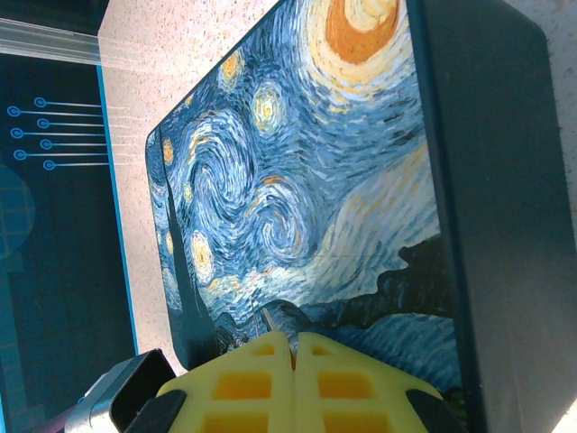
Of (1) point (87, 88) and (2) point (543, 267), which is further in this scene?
(1) point (87, 88)

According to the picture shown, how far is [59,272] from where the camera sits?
0.623 m

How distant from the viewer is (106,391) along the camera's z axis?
0.144 meters

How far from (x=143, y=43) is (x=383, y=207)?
443 millimetres

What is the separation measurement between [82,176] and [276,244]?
67.4cm

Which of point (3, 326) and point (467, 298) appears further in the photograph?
point (3, 326)

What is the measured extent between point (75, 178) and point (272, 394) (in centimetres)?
70.8

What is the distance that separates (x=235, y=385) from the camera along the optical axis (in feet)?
0.233

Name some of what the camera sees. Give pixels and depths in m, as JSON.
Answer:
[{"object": "box lid", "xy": [297, 180], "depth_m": 0.091}, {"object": "key", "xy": [268, 317], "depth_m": 0.111}]

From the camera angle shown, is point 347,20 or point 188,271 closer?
point 347,20

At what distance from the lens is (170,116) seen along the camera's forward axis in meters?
0.155

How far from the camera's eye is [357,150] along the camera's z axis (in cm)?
7.6

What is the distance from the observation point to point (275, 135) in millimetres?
97

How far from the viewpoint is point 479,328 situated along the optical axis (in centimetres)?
6.2

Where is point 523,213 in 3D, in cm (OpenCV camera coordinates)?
(5.3, -0.2, 7.9)

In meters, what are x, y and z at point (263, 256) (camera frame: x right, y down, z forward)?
(-0.008, 0.011, 0.108)

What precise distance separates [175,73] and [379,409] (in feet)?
1.184

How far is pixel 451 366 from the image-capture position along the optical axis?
2.51 inches
